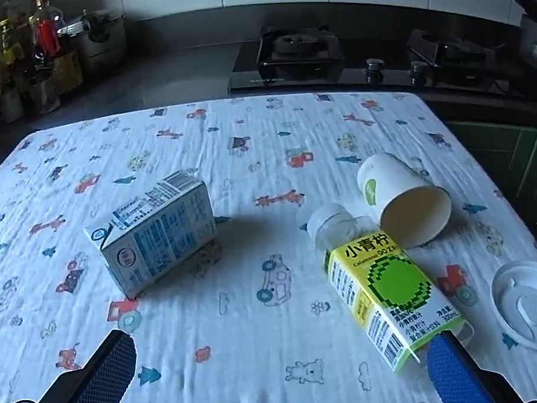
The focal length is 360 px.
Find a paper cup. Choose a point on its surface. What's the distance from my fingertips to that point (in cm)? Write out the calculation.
Where the fingertips would meet: at (281, 326), depth ≈ 13.1 cm
Paper cup: at (410, 209), depth ≈ 30.2 cm
Ahead = object depth - fingertip depth = 30.2 - 13.1 = 17.1 cm
Right of the fingertips ≈ 11.2 cm
Down from the fingertips ≈ -5.4 cm
Straight-line distance = √(ahead² + right² + down²) = √(17.1² + 11.2² + (-5.4)²) = 21.1 cm
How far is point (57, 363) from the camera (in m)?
0.244
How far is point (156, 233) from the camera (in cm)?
28.6
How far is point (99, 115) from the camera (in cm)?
64.6
